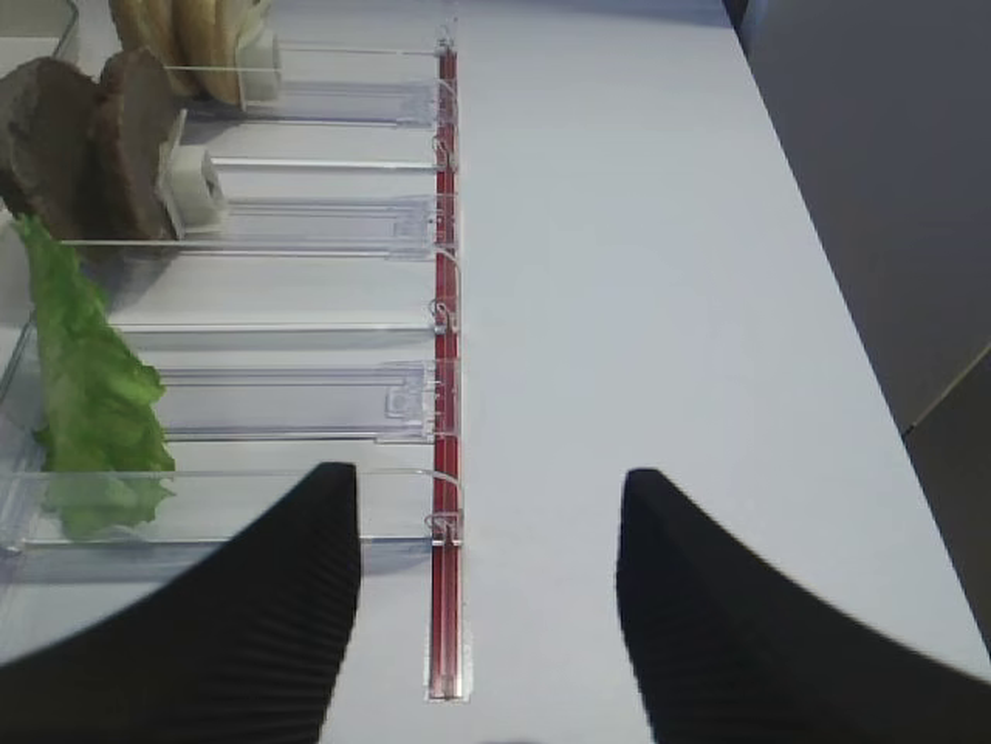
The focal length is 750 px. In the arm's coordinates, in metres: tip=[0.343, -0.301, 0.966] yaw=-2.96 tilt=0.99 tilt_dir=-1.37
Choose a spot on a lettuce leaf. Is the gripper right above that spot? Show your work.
Lettuce leaf: pixel (85, 389)
Where the gripper would land: (506, 708)
Gap right in the image ~ -0.138 m
Gap up in the image ~ 0.085 m
Image right, in the arm's axes = (cos(yaw), sin(yaw)) = (cos(-2.96), sin(-2.96)) = (-0.984, -0.181)
Image up, in the arm's axes = (-sin(yaw), cos(yaw)) = (0.181, -0.984)
Move = gap right * image right + gap up * image up = -0.138 * (-0.984, -0.181) + 0.085 * (0.181, -0.984) = (0.151, -0.059) m
New position = tip + move = (0.343, -0.301) + (0.151, -0.059) = (0.494, -0.360) m
Distance to move = sqrt(0.151**2 + (-0.059)**2) = 0.162 m
Lined up (within 0.02 m)? 0.162 >= 0.02, so no
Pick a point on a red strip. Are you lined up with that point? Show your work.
Red strip: pixel (446, 389)
Where the gripper would land: (506, 708)
Gap right in the image ~ -0.026 m
Gap up in the image ~ 0.131 m
Image right, in the arm's axes = (cos(yaw), sin(yaw)) = (cos(-2.96), sin(-2.96)) = (-0.984, -0.181)
Image up, in the arm's axes = (-sin(yaw), cos(yaw)) = (0.181, -0.984)
Move = gap right * image right + gap up * image up = -0.026 * (-0.984, -0.181) + 0.131 * (0.181, -0.984) = (0.049, -0.124) m
New position = tip + move = (0.343, -0.301) + (0.049, -0.124) = (0.392, -0.425) m
Distance to move = sqrt(0.049**2 + (-0.124)**2) = 0.133 m
Lined up (within 0.02 m)? 0.133 >= 0.02, so no
